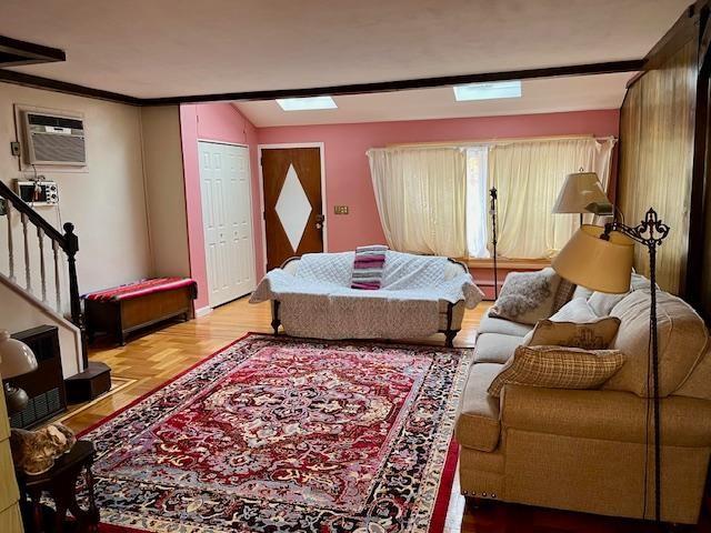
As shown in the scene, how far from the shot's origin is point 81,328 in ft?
13.9

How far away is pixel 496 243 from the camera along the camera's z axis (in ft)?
21.9

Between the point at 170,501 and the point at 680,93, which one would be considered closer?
the point at 170,501

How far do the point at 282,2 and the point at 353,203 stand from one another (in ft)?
15.2

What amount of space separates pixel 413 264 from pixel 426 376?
1.61m

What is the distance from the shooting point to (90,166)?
5.43 m

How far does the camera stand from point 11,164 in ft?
15.1

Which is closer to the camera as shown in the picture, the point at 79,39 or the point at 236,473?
the point at 236,473

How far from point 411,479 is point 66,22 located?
122 inches

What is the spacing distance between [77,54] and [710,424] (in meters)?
4.29

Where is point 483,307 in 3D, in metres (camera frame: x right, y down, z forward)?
(1.51, 0.48, 6.67)

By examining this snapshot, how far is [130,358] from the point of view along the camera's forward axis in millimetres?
4938

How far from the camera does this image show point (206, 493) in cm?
271

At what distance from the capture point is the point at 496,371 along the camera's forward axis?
2.98 m

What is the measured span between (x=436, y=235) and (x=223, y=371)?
11.6 ft

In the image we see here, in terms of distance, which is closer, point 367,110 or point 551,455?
point 551,455

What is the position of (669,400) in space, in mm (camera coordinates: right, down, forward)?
(1251, 534, 2258)

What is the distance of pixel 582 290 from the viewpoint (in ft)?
13.0

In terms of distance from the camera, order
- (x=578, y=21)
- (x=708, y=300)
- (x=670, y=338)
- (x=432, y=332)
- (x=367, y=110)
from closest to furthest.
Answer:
(x=670, y=338)
(x=708, y=300)
(x=578, y=21)
(x=432, y=332)
(x=367, y=110)

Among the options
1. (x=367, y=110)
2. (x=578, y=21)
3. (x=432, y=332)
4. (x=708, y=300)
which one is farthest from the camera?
(x=367, y=110)

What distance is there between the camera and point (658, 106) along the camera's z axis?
387 cm

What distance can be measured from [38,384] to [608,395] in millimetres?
3327

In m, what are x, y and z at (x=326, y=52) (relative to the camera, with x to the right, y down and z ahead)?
(-0.21, -1.51, 3.99)
